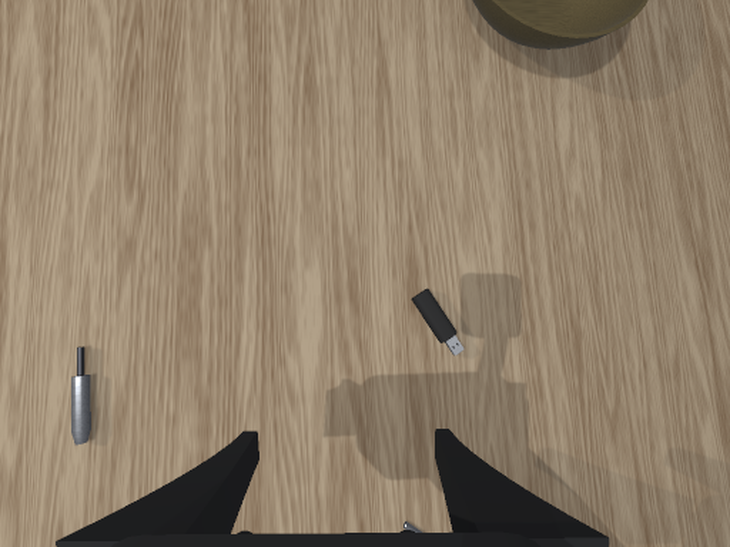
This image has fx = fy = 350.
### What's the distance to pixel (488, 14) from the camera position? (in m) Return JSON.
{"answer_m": 0.252}

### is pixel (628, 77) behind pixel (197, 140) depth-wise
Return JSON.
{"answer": true}

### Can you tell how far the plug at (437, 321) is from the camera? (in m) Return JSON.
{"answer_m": 0.240}

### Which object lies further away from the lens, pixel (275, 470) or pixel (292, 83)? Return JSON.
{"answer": "pixel (292, 83)"}

